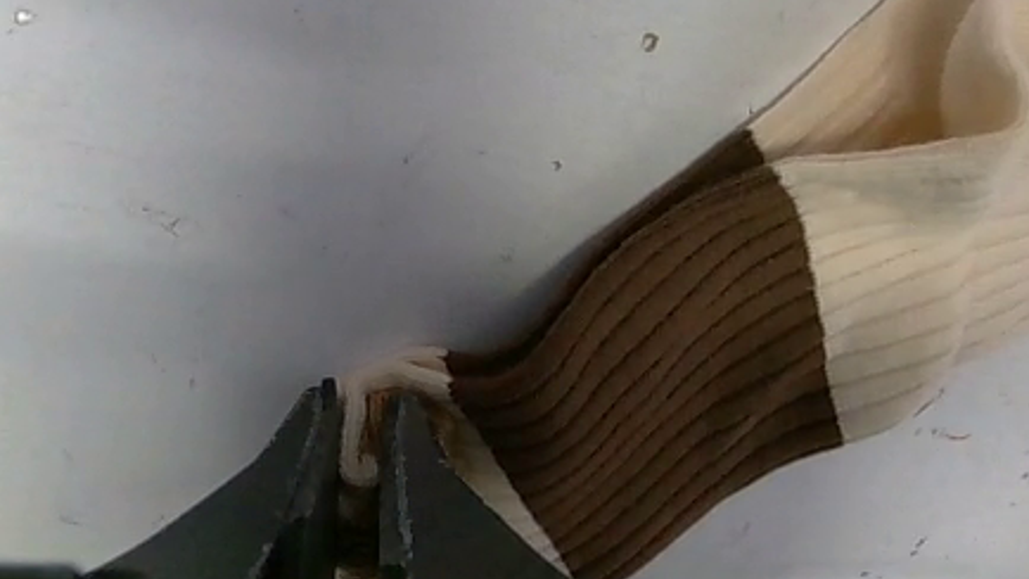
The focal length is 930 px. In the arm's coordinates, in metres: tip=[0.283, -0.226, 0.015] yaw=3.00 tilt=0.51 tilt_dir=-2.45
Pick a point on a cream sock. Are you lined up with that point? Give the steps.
Cream sock: pixel (978, 179)
Spot straight below the gripper: (353, 387)
Error right in the picture ≈ 0.108 m
Error up in the picture ≈ 0.029 m
Picture right, in the arm's axes = (cos(yaw), sin(yaw)) = (cos(3.00), sin(3.00)) = (-0.990, 0.141)
Picture up, in the arm's axes = (-sin(yaw), cos(yaw)) = (-0.141, -0.990)
Move = error right × picture right + error up × picture up = 0.108 × (-0.990, 0.141) + 0.029 × (-0.141, -0.990) = (-0.111, -0.013) m
New position = tip + move = (0.283, -0.226) + (-0.111, -0.013) = (0.172, -0.239) m
Length of the move = √((-0.111)² + (-0.013)²) = 0.112 m
Lined up (within 0.02 m)? 0.112 ≥ 0.02, so no
